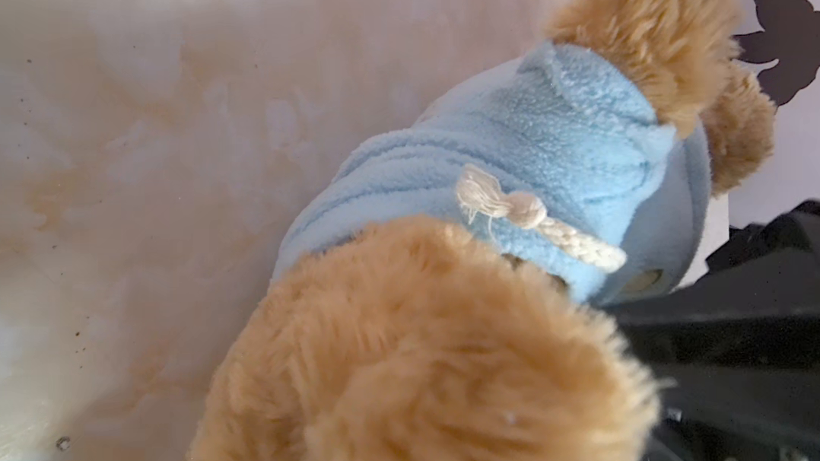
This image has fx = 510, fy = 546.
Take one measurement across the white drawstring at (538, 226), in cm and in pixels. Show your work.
Physical size ≈ 4.7 cm
Edge pixels: (455, 184), (619, 267)
Apparent size = sqrt((619 - 455)^2 + (267 - 184)^2) = 184 px
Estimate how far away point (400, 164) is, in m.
0.133
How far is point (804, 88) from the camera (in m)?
0.586
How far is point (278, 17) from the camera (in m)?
0.180
